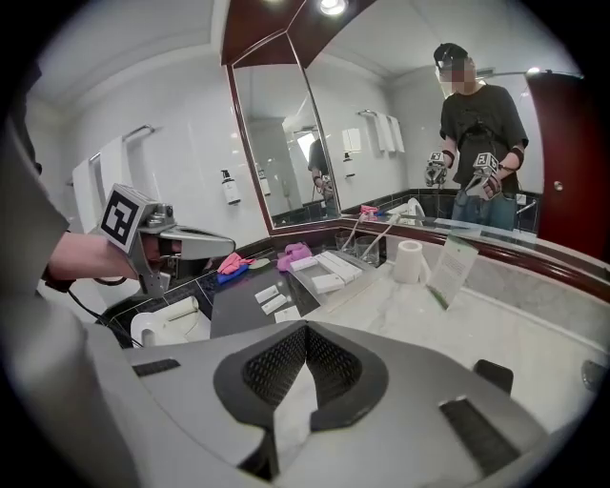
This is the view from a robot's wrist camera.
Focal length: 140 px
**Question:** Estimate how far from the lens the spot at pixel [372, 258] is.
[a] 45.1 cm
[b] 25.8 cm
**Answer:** [a] 45.1 cm

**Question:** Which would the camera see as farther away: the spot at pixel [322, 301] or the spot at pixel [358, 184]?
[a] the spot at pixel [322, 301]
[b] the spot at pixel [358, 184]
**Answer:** [b] the spot at pixel [358, 184]

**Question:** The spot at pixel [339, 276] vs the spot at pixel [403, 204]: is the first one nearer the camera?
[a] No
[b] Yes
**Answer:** [b] Yes

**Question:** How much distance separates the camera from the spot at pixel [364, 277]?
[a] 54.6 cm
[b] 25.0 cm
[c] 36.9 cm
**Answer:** [c] 36.9 cm

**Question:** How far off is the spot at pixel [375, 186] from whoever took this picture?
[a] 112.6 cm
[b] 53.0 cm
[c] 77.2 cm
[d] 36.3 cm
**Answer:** [a] 112.6 cm

